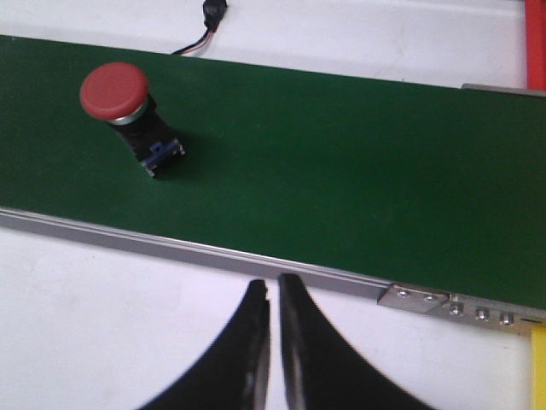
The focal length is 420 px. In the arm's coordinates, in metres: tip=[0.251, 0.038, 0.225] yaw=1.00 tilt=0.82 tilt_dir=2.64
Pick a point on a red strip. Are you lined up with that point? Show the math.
Red strip: at (536, 43)
Going straight down, the gripper lands at: (299, 358)
Error right in the picture ~ 0.208 m
Error up in the picture ~ 0.248 m
Picture right, in the arm's axes = (cos(yaw), sin(yaw)) = (cos(1.00), sin(1.00)) = (0.540, 0.841)
Picture up, in the arm's axes = (-sin(yaw), cos(yaw)) = (-0.841, 0.540)
Move = error right * picture right + error up * picture up = 0.208 * (0.540, 0.841) + 0.248 * (-0.841, 0.540) = (-0.096, 0.309) m
Goal = tip + move = (0.251, 0.038) + (-0.096, 0.309) = (0.155, 0.347) m
Length of the move = sqrt((-0.096)**2 + 0.309**2) = 0.324 m
Lined up (within 0.02 m)? 0.324 >= 0.02, so no
